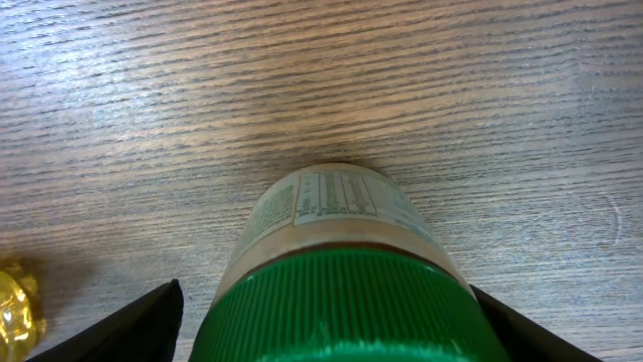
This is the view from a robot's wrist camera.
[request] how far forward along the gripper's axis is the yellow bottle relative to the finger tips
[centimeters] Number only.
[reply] 2.8
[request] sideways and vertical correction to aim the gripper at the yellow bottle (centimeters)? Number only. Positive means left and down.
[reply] +12.7, +4.2
